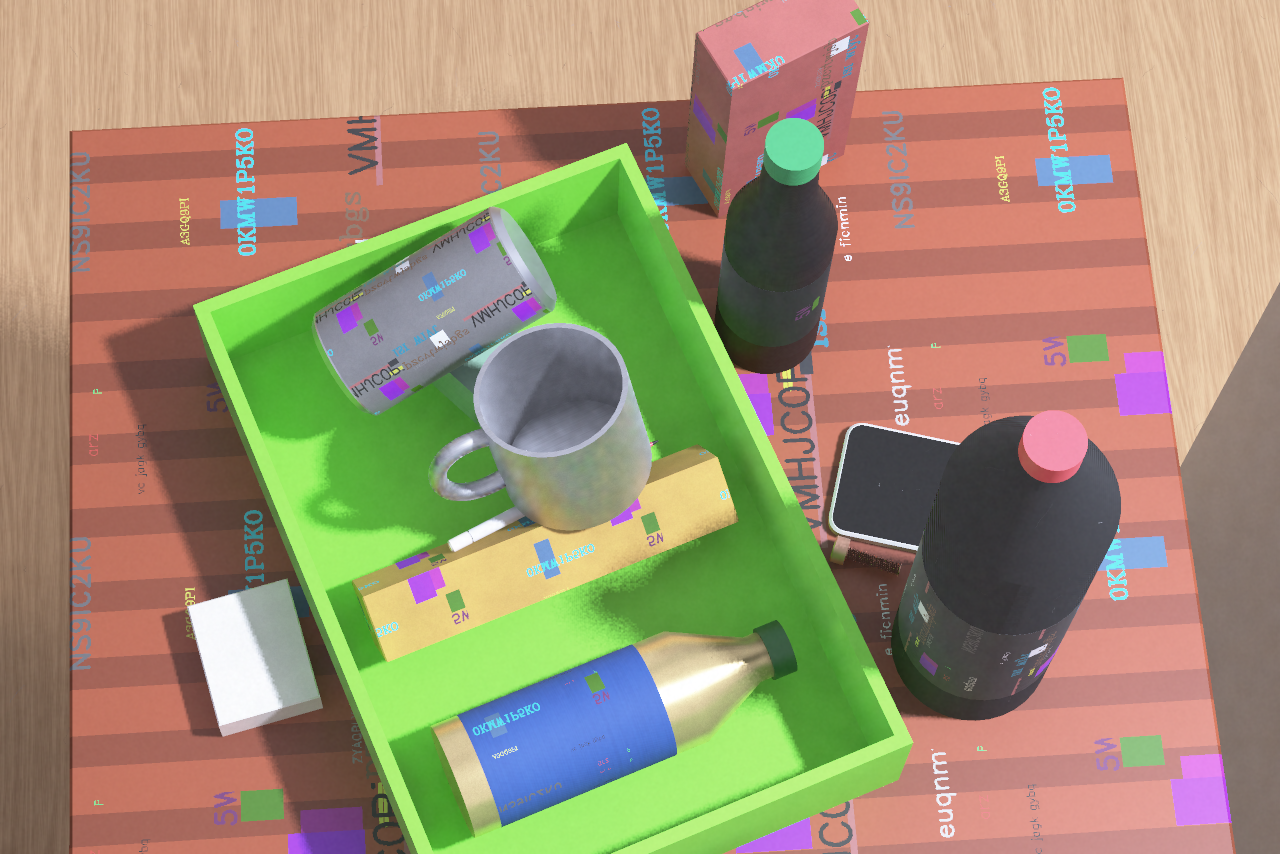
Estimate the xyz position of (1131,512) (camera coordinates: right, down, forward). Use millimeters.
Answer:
(278, 48, 1695)

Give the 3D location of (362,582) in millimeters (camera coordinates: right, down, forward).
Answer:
(-151, 85, 1632)

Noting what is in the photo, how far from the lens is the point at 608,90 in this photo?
110.50 inches

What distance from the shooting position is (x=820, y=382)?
1.720 meters

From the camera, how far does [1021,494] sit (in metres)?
1.398

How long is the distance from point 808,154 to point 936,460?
0.828 feet

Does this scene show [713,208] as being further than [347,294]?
Yes

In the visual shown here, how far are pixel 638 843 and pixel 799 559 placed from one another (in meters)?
0.189

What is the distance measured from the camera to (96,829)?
1613 millimetres

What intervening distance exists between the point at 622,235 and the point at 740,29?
0.576 ft

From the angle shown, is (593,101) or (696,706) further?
(593,101)

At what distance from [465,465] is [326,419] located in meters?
0.084

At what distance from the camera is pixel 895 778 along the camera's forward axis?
5.340 ft

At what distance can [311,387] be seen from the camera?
170.8cm

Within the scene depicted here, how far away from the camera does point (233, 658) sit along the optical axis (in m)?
1.627

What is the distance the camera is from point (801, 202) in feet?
5.079

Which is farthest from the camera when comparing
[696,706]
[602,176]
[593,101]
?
[593,101]
